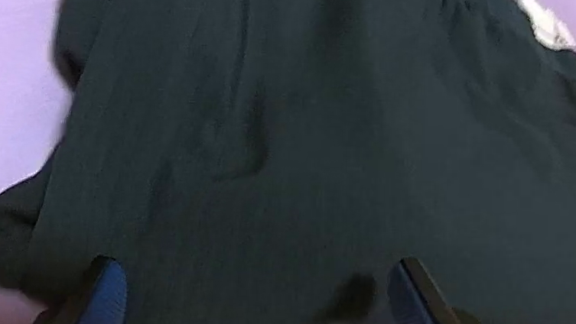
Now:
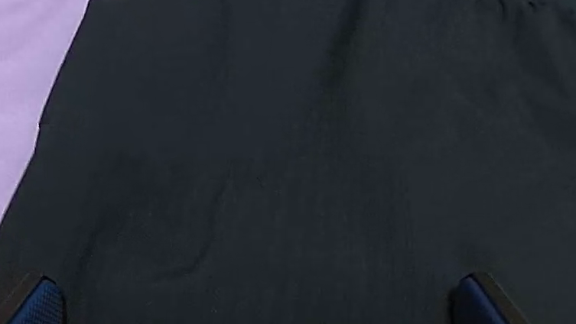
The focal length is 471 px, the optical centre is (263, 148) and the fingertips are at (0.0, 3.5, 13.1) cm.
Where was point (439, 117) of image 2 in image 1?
[411, 81]
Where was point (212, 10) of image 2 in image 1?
out of view
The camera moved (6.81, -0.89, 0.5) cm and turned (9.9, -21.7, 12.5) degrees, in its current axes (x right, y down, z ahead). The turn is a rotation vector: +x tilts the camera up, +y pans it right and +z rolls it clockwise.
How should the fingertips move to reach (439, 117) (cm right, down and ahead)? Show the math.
Match in image 1: (411, 81)
Lens distortion: small
Corrected for the turn = (411, 81) rotated by (-9.9, 21.7, -12.5) degrees = (625, 99)
Disparity in x = 625 - 439 = 186 px
Pixels from centre = 625 - 263 = 362 px
Depth = (focal length * move right - pixels from centre * move ahead) / disparity = (471 * 6.81 - 362 * 0.5) / 186 = (3207.51 - 181) / 186 = 3026.51 / 186 = 16.3 cm
Right of the camera ~ 6.4 cm
Down from the camera ~ -1.1 cm
Offset = (right, down, depth) - fingertips = (6.4, -1.1, 16.3) - (0.0, 3.5, 13.1) = (6.4, -4.6, 3.2) cm
Between the fingers? no
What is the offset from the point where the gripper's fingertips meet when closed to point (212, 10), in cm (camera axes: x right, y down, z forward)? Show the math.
Match in image 1: out of view, so can't triangulate
Estimated depth ~ 19.6 cm
Right of the camera ~ -2.2 cm
Down from the camera ~ -5.9 cm
Offset = (right, down, depth) - fingertips = (-2.2, -5.9, 19.6) - (0.0, 3.5, 13.1) = (-2.2, -9.4, 6.5) cm
Between the fingers? no
